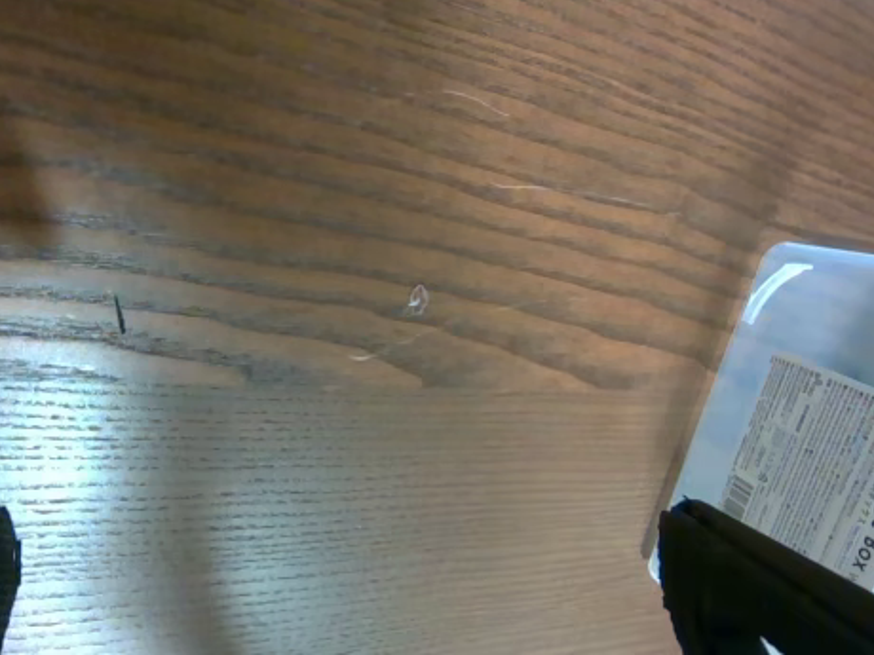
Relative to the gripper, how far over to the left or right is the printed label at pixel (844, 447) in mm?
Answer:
right: 164
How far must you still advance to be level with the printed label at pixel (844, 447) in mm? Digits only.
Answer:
96
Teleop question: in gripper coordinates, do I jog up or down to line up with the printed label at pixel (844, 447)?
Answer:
down
